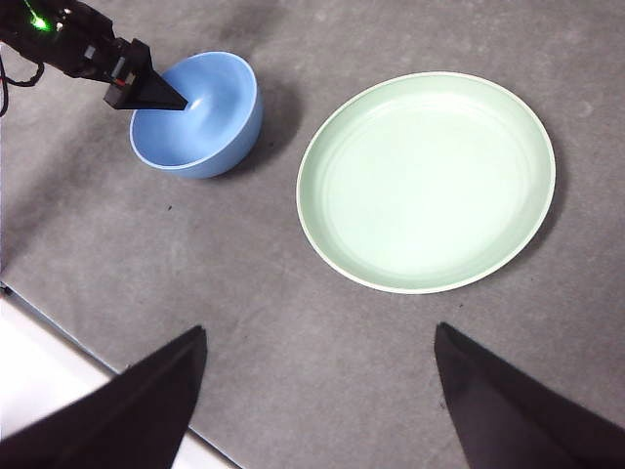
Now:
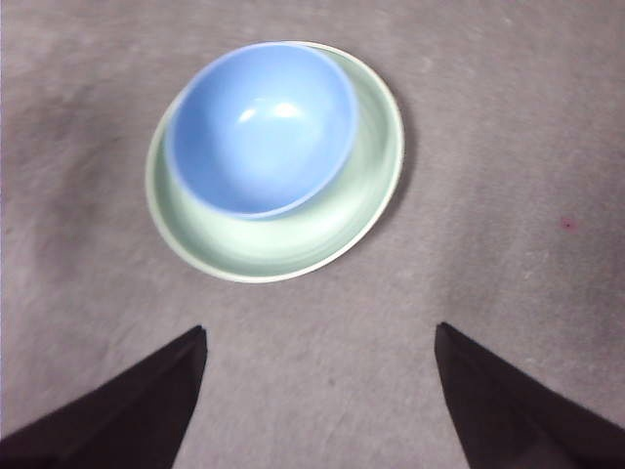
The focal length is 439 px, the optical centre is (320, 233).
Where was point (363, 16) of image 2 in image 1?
[525, 56]
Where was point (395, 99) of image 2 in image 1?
[550, 138]
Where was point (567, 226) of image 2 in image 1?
out of view
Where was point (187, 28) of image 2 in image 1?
[349, 52]
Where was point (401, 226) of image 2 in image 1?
[539, 266]
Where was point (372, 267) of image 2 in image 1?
[501, 301]
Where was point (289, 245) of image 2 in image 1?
[418, 264]
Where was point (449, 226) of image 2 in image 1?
[593, 275]
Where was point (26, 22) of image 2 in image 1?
[209, 33]
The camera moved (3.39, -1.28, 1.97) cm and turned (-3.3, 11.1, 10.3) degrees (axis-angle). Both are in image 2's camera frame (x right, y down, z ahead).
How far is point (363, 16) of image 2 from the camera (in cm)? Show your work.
Same point in image 1: (525, 56)
Lens distortion: small
Without the rotation = (525, 56) rotated by (3.3, -11.1, -10.3) degrees = (398, 12)
Shift in x = 398 − 363 = 35 px
Pixels from centre = 398 − 320 = 78 px
Depth = (focal length × move right − pixels from centre × move ahead) ÷ shift = (439 × 3.39 − 78 × 1.97) ÷ 35 = (1488.21 − 153.66) ÷ 35 = 1334.55 ÷ 35 = 38.1 cm
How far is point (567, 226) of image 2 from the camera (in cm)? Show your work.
Same point in image 1: out of view, so can't triangulate
Depth by eye ≈ 30.4 cm
